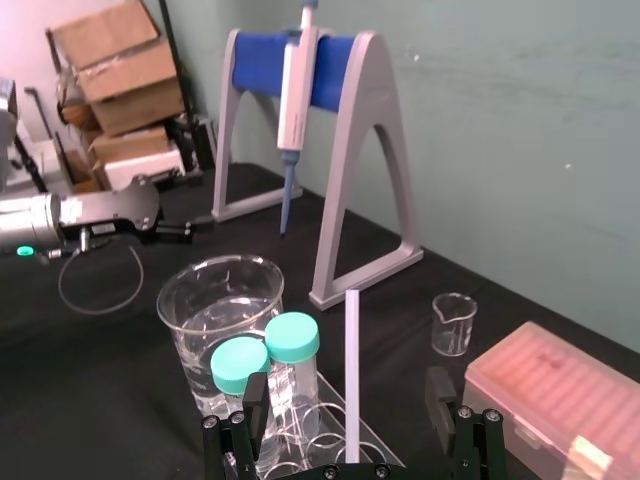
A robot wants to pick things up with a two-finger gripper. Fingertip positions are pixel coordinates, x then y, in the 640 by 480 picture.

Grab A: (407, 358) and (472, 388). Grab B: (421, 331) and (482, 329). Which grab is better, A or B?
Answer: B

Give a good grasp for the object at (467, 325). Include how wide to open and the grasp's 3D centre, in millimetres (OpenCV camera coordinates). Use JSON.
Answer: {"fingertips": [[420, 323], [484, 336]], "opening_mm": 60, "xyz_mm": [124, 81, 381]}

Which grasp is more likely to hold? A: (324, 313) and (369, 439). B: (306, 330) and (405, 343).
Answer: B

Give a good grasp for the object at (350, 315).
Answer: [[323, 354], [380, 356]]

